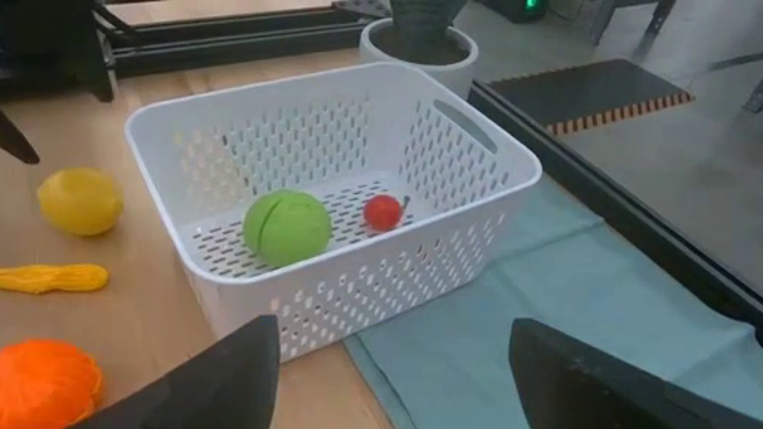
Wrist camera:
**In standard image pixel coordinates, would the check x(the green ball) > x(the lemon) pass?**
Yes

**Annotating this image, I draw a line starting at the lemon and ending at the gripper. Does it head left or right?**
Right

**If the gripper's lateral error is its position minus the green ball's, with leftward positive in the camera view, is that error negative or positive?**
Negative

